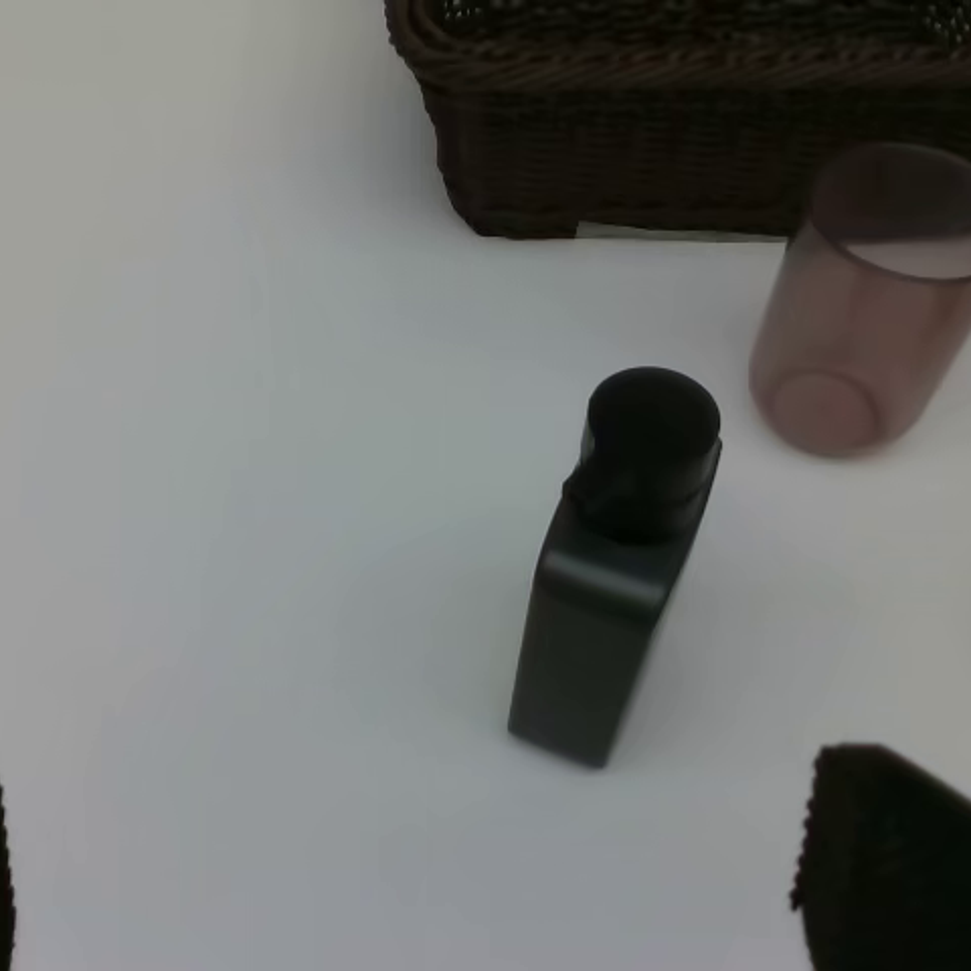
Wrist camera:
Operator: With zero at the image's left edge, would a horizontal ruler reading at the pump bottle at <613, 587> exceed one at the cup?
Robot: no
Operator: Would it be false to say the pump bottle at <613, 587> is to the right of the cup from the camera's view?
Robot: yes
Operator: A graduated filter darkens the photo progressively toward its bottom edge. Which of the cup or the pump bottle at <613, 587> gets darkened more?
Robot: the pump bottle
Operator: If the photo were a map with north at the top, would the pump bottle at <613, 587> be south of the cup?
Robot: yes
